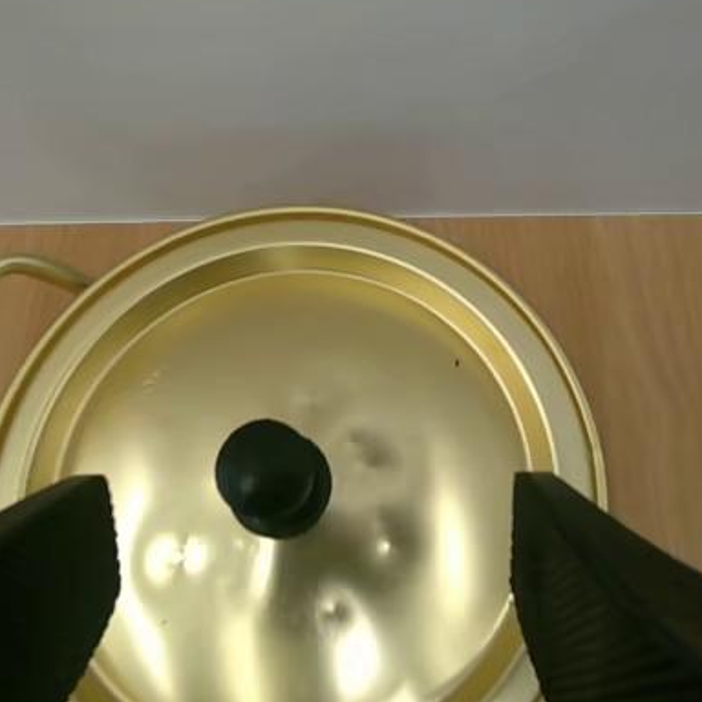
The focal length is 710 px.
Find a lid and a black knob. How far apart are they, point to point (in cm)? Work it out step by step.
Lid: at (322, 616), depth ~ 17.7 cm
Black knob: at (273, 476), depth ~ 17.3 cm
Offset across the image ~ 3.8 cm
Depth offset = 17.7 - 17.3 = 0.4 cm
Straight-line distance = sqrt(offset across the image**2 + depth offset**2) = sqrt(3.8**2 + 0.4**2) = 3.8 cm
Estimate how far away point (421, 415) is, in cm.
19.7
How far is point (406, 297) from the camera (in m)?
0.21
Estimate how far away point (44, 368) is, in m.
0.20
